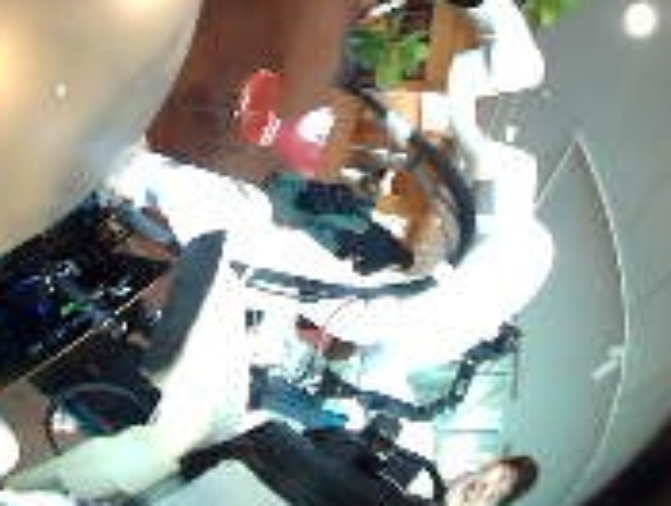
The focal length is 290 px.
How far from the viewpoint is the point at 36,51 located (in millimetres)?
162

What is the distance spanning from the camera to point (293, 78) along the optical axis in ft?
8.632

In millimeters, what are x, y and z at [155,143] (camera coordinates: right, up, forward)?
(-922, 484, 1254)

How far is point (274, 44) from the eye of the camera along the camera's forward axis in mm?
1988

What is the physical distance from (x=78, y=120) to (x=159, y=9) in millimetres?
232

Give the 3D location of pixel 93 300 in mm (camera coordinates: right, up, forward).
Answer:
(-307, -105, 342)

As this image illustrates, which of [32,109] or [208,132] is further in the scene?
[208,132]

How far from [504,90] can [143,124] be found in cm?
56.3

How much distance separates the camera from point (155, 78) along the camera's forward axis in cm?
35.9

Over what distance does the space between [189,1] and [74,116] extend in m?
0.305

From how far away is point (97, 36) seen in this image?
222mm

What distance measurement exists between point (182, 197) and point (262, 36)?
208.6 centimetres

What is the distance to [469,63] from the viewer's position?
34.8 cm

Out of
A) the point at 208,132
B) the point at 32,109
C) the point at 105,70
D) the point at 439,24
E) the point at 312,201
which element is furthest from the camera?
the point at 439,24

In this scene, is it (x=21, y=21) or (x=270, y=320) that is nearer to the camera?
(x=21, y=21)

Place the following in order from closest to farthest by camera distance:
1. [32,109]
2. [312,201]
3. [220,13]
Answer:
[32,109] → [220,13] → [312,201]

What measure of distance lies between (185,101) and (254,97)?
0.412 meters

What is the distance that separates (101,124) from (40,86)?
0.117 m

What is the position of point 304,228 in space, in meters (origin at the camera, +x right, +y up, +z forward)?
(-0.266, 0.215, 2.678)

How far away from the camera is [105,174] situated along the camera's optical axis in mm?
362

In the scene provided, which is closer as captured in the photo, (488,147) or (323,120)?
(488,147)

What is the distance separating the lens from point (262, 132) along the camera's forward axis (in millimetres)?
1533

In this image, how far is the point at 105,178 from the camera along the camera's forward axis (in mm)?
367
